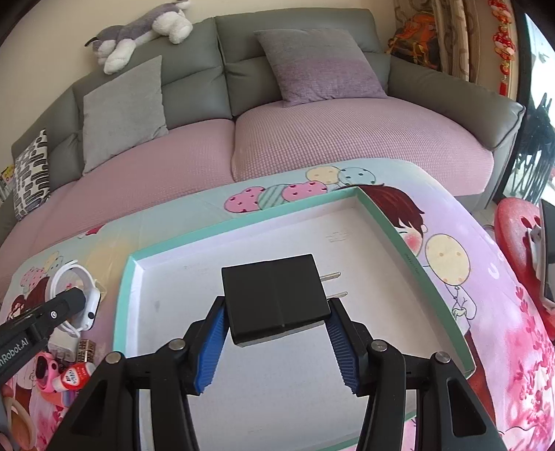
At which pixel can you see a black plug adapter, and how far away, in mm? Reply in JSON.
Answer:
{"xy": [275, 299], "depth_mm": 106}

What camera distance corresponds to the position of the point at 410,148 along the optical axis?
0.432 meters

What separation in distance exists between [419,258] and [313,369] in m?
0.153

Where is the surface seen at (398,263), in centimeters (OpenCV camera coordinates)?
(12.1, 3.6, 20.1)

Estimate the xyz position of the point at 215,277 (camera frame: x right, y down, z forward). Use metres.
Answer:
(-0.065, 0.054, 0.228)

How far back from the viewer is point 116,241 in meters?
0.303

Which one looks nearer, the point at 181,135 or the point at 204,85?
the point at 181,135

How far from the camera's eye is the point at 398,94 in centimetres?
75.7

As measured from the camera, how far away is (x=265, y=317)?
0.100m

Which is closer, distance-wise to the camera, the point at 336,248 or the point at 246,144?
the point at 336,248

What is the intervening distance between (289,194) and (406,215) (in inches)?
6.29

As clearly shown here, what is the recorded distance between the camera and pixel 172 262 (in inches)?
9.88

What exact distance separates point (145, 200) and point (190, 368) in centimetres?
43.0

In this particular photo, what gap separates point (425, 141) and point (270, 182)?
40.9cm

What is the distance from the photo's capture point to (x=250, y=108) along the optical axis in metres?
0.807

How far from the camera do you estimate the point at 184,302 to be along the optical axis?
21.0 centimetres

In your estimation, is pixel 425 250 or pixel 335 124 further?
pixel 335 124

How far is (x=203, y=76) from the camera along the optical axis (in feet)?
2.445
